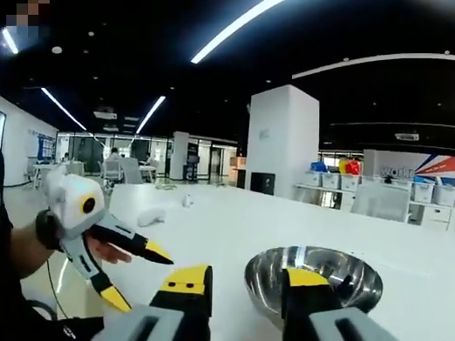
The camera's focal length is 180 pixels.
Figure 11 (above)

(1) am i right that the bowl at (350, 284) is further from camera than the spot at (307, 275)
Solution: yes
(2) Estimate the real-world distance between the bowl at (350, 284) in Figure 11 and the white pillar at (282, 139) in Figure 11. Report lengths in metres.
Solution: Around 2.926m, point to point.
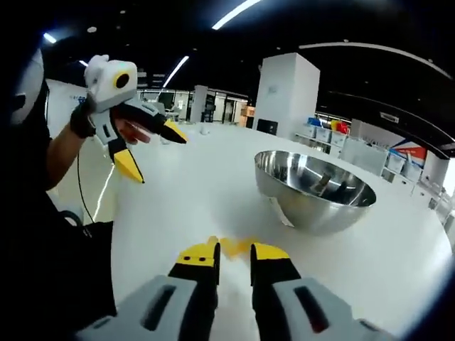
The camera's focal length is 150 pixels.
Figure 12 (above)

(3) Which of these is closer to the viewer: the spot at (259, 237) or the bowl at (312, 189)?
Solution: Should be the spot at (259, 237).
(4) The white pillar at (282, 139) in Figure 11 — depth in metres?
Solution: Maybe 2.942m.
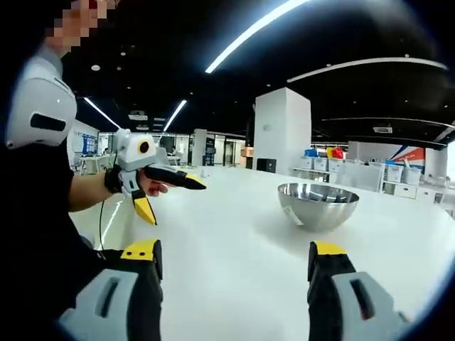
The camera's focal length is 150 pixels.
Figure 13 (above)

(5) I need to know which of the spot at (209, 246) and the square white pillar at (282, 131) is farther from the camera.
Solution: The square white pillar at (282, 131) is farther.
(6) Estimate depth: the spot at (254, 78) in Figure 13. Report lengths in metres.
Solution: I'd say 2.938m.
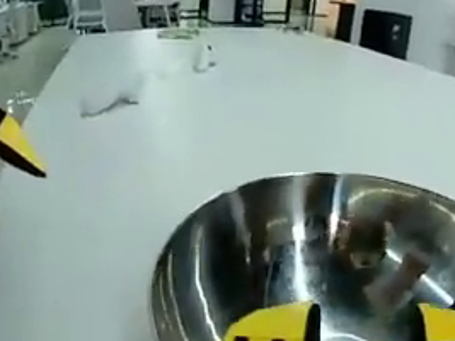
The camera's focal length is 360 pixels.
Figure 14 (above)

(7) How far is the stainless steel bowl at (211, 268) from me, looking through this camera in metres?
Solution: About 0.198m from the camera.
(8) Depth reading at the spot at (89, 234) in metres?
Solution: It's 0.332m away.
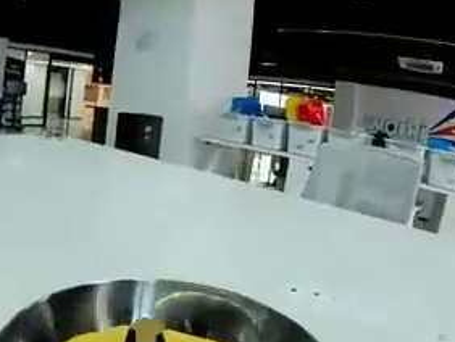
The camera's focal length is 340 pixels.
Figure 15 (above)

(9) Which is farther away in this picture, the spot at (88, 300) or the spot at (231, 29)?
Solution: The spot at (231, 29) is the more distant one.
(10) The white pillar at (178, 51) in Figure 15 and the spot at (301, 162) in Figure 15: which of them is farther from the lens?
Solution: It's the white pillar at (178, 51) in Figure 15.
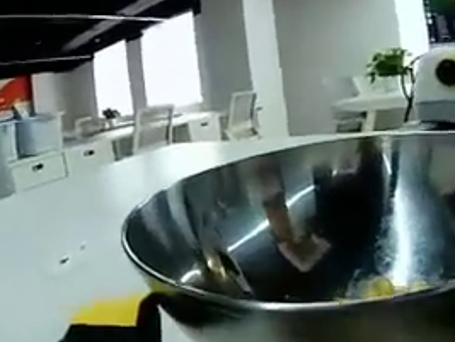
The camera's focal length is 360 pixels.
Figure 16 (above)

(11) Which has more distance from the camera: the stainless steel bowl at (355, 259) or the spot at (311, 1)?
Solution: The spot at (311, 1), by depth.
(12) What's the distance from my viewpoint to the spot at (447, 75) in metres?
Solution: 0.240m, roughly.
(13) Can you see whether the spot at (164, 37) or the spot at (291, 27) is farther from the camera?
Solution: I think the spot at (164, 37).
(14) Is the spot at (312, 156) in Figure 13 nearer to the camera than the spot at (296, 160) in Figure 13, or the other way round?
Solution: The spot at (312, 156) in Figure 13 is the nearer one.
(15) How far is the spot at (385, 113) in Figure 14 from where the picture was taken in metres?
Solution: Approximately 0.642m.
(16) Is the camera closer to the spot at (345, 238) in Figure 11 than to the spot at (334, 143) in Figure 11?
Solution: yes
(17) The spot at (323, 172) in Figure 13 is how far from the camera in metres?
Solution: That's 2.262m.
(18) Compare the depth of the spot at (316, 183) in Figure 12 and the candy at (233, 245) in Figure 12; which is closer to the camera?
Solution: The candy at (233, 245) in Figure 12 is closer to the camera.
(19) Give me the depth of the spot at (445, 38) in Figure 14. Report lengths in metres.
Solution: Somewhere near 2.241m.
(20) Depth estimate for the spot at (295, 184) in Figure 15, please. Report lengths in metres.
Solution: Depth: 2.458m.
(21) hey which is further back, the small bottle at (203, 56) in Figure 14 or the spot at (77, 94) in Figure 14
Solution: That's the small bottle at (203, 56) in Figure 14.
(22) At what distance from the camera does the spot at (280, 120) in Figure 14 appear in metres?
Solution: The spot at (280, 120) in Figure 14 sits about 0.599m away.
